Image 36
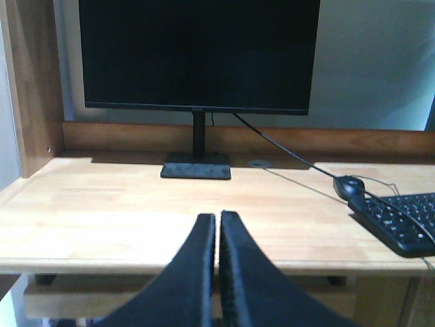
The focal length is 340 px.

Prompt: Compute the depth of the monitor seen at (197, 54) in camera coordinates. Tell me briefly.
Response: That's 78 centimetres.

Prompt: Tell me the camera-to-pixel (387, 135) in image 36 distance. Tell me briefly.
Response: Depth: 103 centimetres.

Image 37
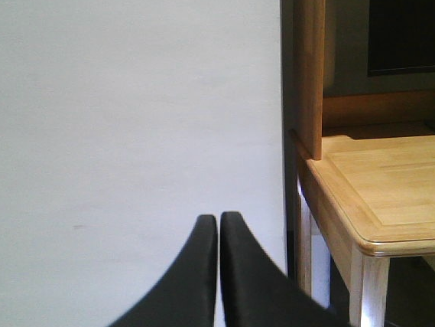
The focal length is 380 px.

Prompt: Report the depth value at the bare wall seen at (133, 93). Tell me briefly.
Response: The depth is 75 centimetres.

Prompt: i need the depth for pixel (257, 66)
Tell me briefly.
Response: It's roughly 73 centimetres from the lens.

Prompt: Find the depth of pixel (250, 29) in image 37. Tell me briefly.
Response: I'd estimate 70 centimetres.

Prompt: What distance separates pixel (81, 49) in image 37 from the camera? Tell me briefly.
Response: 72 centimetres, roughly.

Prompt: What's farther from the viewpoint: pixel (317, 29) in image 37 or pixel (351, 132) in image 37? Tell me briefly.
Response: Pixel (351, 132) in image 37 is further.

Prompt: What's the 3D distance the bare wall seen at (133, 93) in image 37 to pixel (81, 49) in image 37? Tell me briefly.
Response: Close to 13 centimetres.

